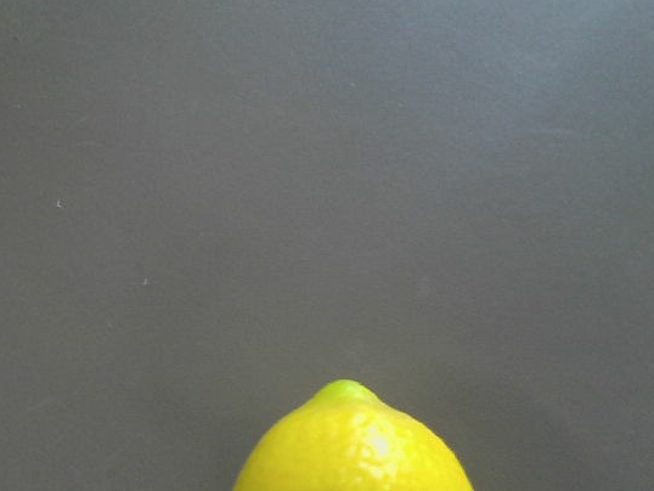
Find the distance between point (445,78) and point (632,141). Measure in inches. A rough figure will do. approximately 3 in
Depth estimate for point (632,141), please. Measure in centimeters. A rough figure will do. approximately 21 cm
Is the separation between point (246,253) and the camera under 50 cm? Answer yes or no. yes
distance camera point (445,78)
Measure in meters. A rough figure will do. approximately 0.22 m
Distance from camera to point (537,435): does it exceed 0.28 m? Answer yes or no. no
